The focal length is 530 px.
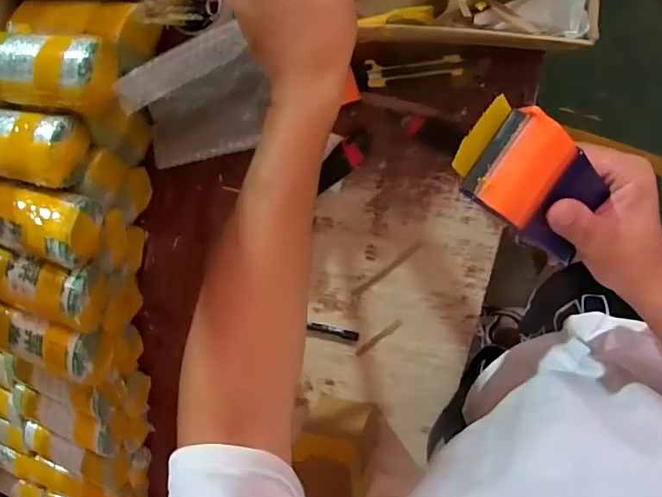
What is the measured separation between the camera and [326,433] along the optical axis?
0.750 metres

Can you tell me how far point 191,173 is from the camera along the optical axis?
0.806m

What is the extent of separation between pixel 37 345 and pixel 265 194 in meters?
0.568

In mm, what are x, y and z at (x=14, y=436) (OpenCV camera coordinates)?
(-725, 385, 982)

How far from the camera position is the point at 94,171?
0.686m

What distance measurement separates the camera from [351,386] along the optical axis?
872mm

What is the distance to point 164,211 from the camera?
2.802ft

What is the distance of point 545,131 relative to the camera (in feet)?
0.818

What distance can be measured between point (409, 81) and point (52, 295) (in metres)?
0.561

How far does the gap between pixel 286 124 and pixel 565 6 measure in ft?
0.960

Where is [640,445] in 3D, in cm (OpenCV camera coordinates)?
(19.4, 12.3, 27.8)

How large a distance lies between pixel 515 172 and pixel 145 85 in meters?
0.492

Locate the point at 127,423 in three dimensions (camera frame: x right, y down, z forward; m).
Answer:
(-0.390, 0.311, 0.909)

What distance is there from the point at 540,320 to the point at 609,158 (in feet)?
1.257

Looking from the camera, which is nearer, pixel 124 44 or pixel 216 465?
pixel 216 465

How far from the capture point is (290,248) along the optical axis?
1.173ft

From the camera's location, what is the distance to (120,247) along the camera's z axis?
2.557 ft

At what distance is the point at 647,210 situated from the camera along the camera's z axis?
0.294 m

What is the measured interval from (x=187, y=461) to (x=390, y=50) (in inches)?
22.68
